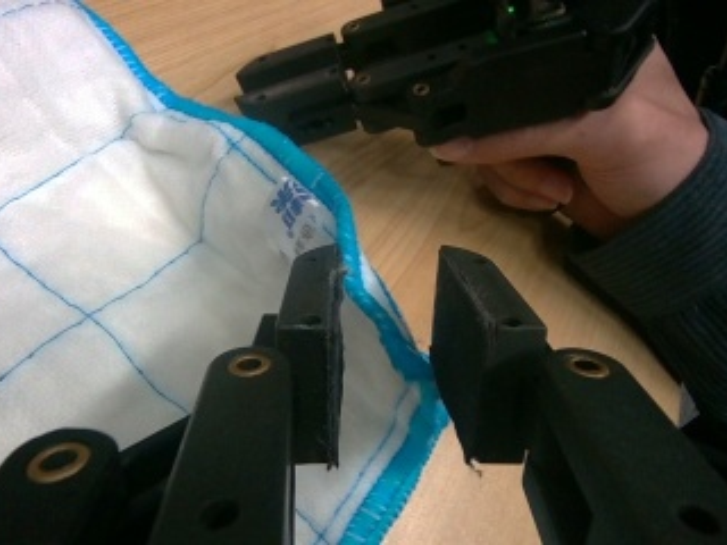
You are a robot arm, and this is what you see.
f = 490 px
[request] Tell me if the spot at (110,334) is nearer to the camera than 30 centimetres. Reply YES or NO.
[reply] YES
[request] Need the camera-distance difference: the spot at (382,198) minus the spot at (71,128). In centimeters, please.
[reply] about 6.4 centimetres
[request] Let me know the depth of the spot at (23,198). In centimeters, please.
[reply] about 14.5 centimetres
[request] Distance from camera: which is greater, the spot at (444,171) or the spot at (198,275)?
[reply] the spot at (444,171)
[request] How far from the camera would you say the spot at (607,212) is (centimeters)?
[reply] about 21.6 centimetres
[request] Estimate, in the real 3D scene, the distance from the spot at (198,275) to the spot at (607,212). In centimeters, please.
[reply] about 17.1 centimetres
